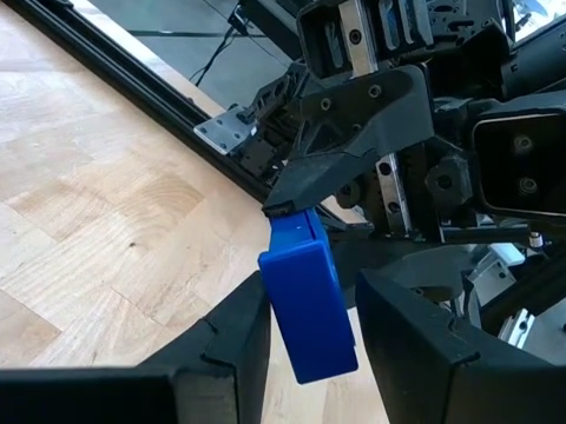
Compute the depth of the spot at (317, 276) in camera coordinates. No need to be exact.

9 cm.

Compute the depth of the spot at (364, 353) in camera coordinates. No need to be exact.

38 cm.

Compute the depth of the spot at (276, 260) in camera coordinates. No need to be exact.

8 cm.

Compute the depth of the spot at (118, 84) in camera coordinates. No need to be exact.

45 cm.

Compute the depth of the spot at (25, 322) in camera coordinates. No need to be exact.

21 cm.

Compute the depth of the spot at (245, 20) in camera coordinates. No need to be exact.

93 cm.

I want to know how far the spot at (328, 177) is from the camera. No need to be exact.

13 cm.

